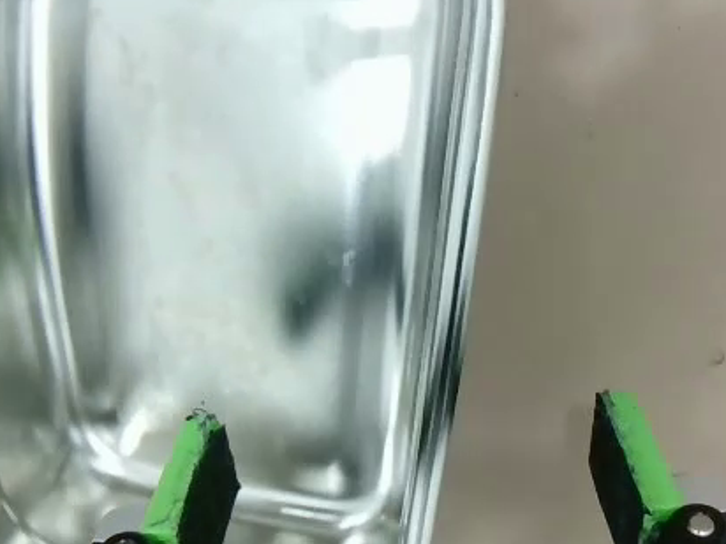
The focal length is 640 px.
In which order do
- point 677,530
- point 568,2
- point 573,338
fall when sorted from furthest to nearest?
point 573,338 > point 568,2 > point 677,530

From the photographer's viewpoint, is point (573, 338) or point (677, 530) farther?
point (573, 338)

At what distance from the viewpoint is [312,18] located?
13.9cm

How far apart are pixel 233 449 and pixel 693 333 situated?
136 mm

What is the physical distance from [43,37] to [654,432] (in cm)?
20.0

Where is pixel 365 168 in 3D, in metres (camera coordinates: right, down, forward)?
(0.000, -0.024, 0.149)

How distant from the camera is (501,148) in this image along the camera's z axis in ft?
0.462

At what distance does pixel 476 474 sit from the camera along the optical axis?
0.571ft

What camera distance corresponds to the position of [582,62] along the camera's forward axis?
130mm

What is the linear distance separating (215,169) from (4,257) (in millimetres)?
75

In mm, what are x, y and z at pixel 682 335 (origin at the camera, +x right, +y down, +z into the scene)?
(80, 16, 147)

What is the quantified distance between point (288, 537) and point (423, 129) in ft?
0.427

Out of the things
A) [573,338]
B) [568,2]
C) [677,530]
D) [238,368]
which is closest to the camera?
[677,530]

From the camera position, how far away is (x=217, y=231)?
0.537 feet

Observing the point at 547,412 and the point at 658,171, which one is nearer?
the point at 658,171

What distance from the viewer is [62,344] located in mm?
188

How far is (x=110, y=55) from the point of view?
0.499ft

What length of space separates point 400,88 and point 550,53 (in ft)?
0.113

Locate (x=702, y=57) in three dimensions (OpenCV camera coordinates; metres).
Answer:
(0.075, -0.049, 0.123)

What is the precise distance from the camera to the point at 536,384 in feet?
0.525

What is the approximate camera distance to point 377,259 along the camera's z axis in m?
0.157

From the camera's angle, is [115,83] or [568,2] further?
[115,83]

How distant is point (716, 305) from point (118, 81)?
0.163 metres
